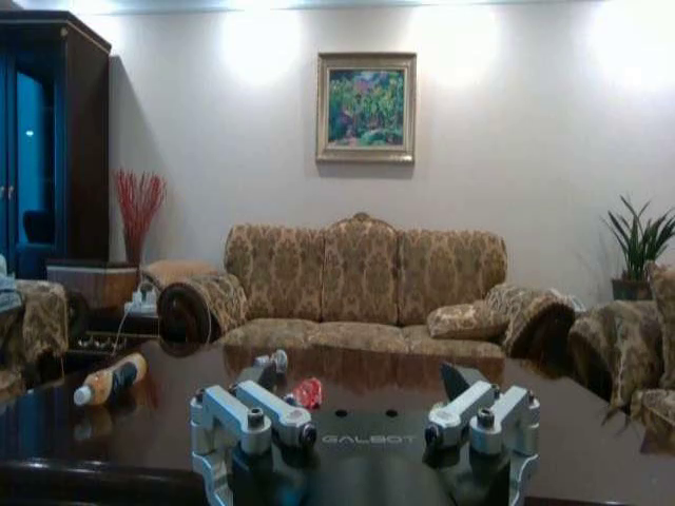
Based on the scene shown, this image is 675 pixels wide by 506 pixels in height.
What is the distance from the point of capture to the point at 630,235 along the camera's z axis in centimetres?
243.9

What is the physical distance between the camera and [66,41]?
2.518m

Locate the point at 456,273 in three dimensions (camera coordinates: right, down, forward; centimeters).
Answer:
(79.5, 9.1, 237.0)

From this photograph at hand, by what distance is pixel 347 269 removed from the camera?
246.6 centimetres

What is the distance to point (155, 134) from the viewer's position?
9.475 feet

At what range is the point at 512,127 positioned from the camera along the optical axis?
267.3 centimetres

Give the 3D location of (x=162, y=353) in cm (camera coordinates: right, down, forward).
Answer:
(-71.2, 29.3, 135.4)

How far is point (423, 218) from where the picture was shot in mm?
2741

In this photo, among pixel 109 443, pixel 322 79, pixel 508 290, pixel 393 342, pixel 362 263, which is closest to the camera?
pixel 109 443

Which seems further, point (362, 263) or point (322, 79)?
point (322, 79)

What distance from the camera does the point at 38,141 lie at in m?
2.564

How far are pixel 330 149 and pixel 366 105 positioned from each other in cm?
38.7

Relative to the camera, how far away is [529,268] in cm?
267.2

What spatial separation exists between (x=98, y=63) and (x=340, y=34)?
1.983 metres

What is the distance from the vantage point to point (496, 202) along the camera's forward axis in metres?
2.691

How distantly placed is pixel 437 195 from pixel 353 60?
1050 mm

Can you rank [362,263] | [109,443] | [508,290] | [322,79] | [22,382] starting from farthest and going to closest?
[322,79] → [362,263] → [508,290] → [22,382] → [109,443]

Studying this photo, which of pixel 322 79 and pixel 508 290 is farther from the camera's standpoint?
pixel 322 79

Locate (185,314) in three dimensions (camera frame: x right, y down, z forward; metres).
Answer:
(-0.890, 0.251, 1.935)

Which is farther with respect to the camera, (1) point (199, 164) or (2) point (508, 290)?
(1) point (199, 164)

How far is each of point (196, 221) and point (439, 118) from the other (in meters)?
2.092

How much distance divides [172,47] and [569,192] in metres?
3.337

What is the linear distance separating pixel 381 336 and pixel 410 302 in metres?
0.509
